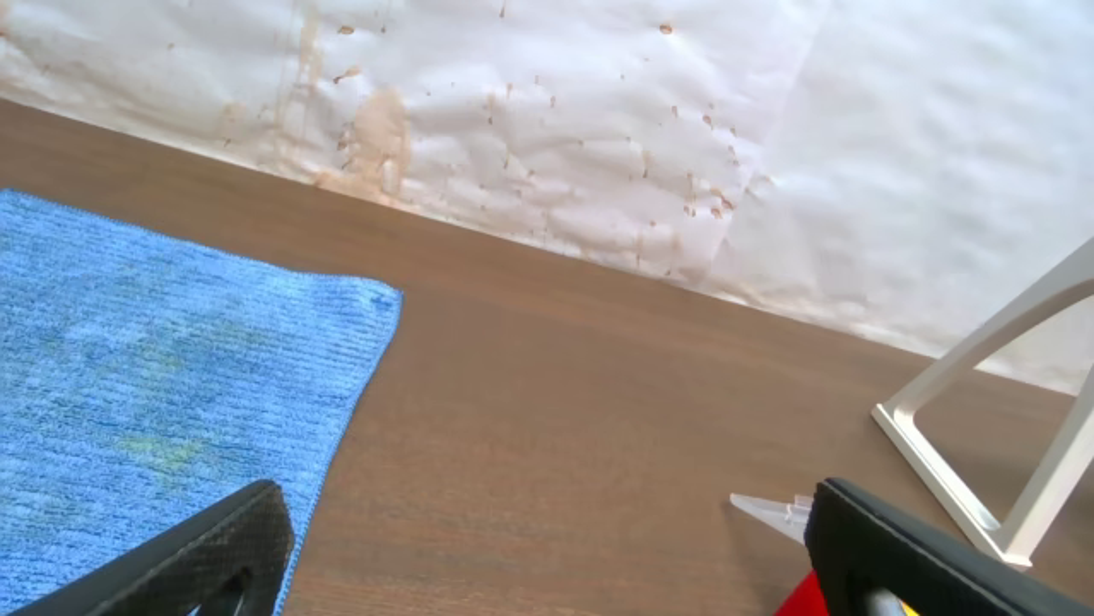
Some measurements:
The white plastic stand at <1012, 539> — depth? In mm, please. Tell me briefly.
That's 384 millimeters.

